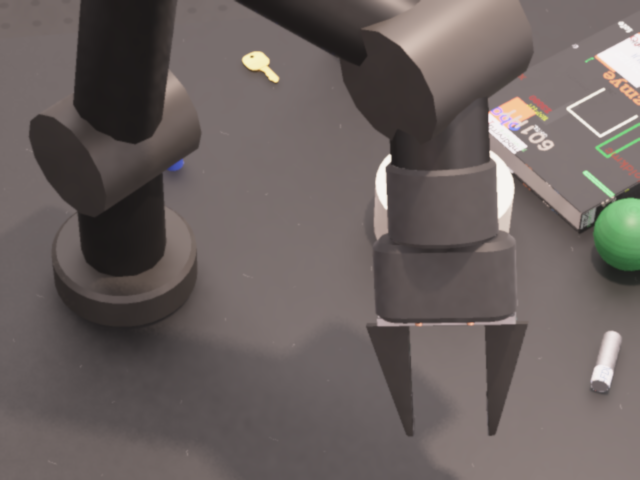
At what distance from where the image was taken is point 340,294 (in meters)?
1.651

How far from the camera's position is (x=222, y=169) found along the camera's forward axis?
5.717 feet

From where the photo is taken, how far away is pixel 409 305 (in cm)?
137.9

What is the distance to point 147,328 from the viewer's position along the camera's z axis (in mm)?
1624

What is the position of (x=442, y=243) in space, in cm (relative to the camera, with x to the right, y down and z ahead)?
(7.9, 0.2, 135.6)

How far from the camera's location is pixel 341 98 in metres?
1.803

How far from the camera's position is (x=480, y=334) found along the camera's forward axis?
162.5 centimetres

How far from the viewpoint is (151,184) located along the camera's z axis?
5.112 ft

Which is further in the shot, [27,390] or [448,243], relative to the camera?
[27,390]

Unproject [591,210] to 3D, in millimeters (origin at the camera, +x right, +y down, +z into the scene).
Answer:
(217, -24, 1687)

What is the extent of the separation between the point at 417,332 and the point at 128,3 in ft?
1.271

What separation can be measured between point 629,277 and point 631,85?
20.0cm

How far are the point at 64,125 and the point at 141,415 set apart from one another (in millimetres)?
229

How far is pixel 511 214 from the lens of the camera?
5.619 feet

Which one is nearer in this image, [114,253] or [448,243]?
[448,243]

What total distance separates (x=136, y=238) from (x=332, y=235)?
183 millimetres

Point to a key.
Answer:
[259,65]
